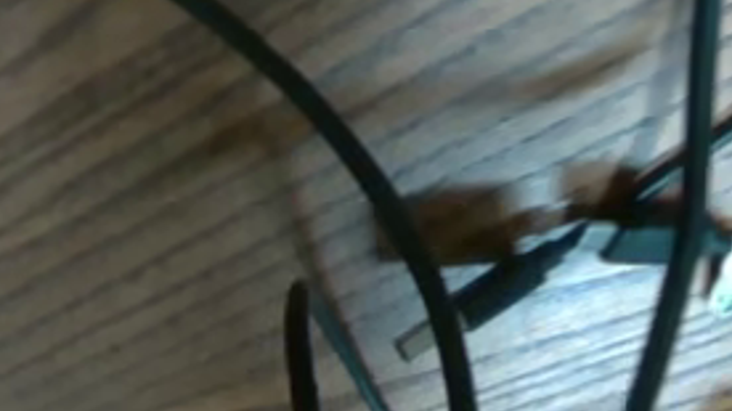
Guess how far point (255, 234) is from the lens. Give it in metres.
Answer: 0.172 meters
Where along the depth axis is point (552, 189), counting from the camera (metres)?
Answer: 0.165 meters
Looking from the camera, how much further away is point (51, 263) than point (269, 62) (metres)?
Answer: 0.027 meters
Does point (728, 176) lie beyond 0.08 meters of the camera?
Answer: Yes
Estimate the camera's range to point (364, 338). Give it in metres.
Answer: 0.184 meters
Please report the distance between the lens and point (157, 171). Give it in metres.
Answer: 0.165 meters
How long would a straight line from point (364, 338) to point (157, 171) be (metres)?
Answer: 0.055 meters
